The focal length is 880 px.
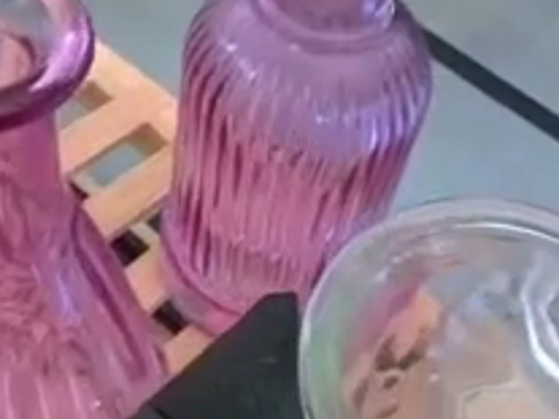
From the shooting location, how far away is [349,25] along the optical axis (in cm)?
19.8

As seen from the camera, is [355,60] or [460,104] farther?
[460,104]

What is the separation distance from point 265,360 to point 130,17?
6.101 ft

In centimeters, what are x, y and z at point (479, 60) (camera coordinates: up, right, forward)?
(34.1, 46.2, 197.4)

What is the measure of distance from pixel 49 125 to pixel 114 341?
0.187 feet

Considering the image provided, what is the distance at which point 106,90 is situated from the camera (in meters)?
0.33

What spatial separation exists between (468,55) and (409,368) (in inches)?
77.36

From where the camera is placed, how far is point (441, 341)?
4.01 inches

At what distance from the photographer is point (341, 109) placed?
8.12 inches

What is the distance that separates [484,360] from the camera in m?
0.10

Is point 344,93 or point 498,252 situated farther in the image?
point 344,93

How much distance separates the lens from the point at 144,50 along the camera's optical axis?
1.83m

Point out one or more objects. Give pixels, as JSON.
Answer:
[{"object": "clear glass vase", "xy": [506, 404]}]

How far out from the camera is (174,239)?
10.29 inches

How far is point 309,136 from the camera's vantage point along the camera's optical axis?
0.21m

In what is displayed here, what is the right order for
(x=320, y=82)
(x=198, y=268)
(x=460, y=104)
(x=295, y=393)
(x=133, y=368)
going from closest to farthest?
(x=295, y=393)
(x=133, y=368)
(x=320, y=82)
(x=198, y=268)
(x=460, y=104)

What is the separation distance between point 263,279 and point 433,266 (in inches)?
5.67

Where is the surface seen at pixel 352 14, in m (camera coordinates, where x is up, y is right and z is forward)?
(0.044, 0.017, 0.197)
